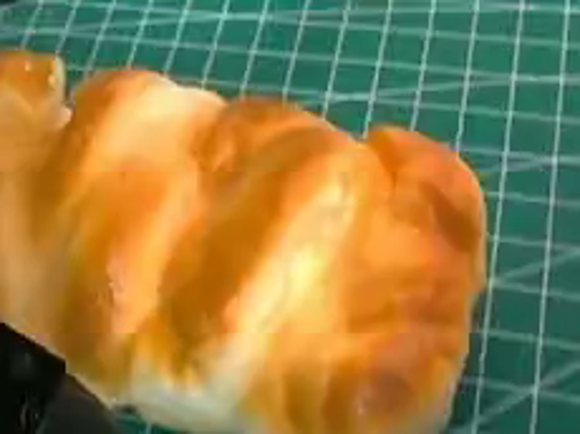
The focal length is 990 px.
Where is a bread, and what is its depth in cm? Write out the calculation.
Location: (240, 268)
Edges: (138, 409), (211, 92)
Apparent span = √((211 − 138)² + (409 − 92)²) = 325 px
Physical span ≈ 5.3 cm
Depth = focal length × physical span ÷ apparent span = 990 × 5.3 ÷ 325 = 16.1 cm
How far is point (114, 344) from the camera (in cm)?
15.1
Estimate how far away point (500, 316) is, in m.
0.187
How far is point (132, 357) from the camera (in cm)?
15.2
